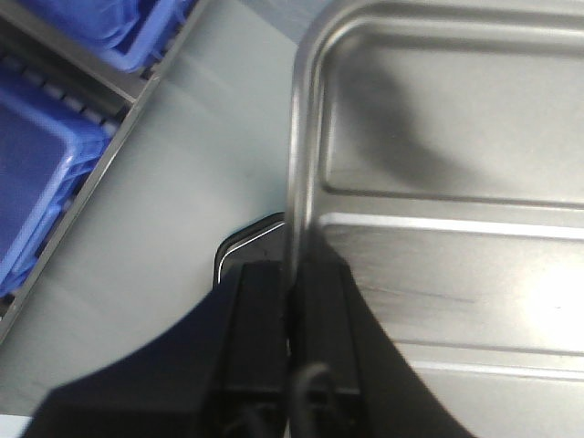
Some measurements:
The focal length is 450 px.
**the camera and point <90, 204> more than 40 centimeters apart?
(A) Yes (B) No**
(A) Yes

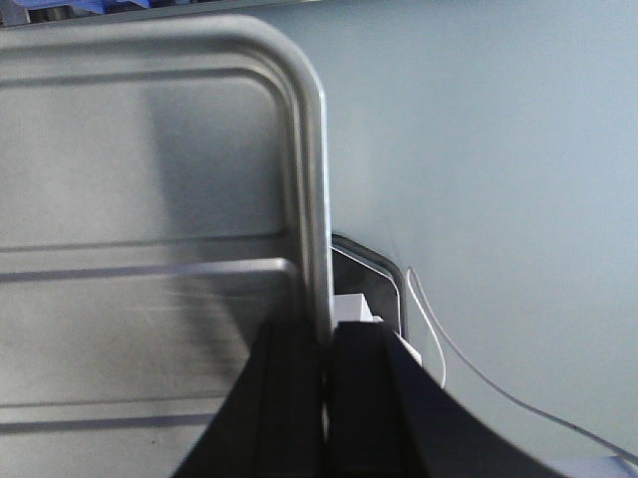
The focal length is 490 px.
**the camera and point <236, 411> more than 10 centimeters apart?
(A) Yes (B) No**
(B) No

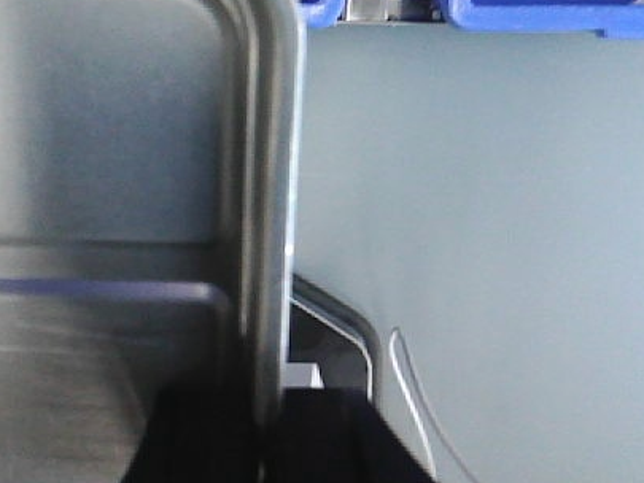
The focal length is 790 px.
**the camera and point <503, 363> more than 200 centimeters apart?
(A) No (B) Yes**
(A) No

